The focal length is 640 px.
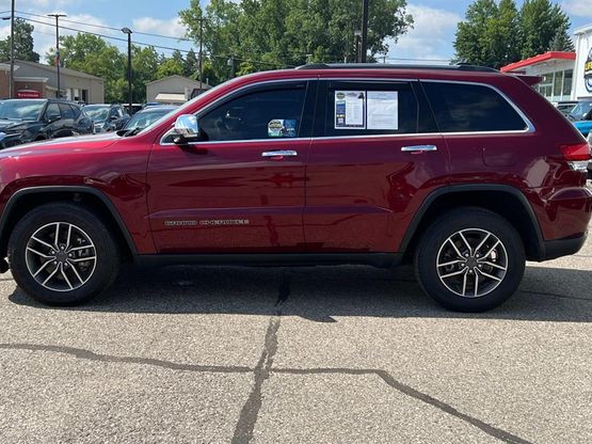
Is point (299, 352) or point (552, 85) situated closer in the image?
point (299, 352)

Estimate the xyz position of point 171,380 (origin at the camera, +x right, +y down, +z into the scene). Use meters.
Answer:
(-0.75, 0.95, 3.83)

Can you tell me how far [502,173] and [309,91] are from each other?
164 centimetres

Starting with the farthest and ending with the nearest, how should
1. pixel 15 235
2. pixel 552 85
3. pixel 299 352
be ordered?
pixel 552 85 > pixel 15 235 > pixel 299 352

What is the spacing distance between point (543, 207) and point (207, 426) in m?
3.20

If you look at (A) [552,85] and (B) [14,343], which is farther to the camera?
(A) [552,85]

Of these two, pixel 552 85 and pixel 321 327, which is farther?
pixel 552 85

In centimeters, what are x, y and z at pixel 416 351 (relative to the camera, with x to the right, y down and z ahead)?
(81, 87, 435)

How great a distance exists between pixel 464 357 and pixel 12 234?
11.6ft

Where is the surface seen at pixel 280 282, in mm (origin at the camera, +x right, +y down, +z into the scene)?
(-151, 567, 6041)

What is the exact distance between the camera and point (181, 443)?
312 cm

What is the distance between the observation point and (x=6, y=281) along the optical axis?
5864 mm

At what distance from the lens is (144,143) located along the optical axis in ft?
16.4

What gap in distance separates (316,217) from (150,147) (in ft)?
4.59

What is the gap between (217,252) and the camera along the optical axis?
511 centimetres

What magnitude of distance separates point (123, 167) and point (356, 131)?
72.5 inches

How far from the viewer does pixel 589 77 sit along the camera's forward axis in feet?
102

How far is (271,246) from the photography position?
16.7 ft

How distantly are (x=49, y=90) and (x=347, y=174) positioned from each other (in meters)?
80.3

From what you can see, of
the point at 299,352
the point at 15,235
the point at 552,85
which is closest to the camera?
the point at 299,352

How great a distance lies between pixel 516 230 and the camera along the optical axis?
17.4ft

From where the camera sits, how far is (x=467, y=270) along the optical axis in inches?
203

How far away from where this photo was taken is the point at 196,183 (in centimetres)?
497
